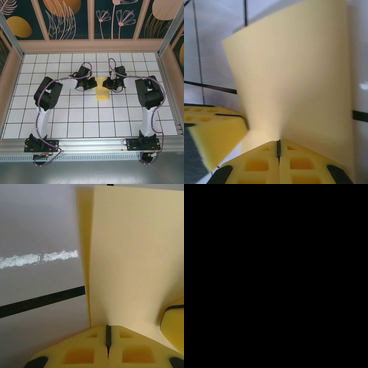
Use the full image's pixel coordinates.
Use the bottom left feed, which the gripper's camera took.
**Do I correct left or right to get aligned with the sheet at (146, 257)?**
right

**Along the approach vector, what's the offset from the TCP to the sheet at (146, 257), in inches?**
0.8

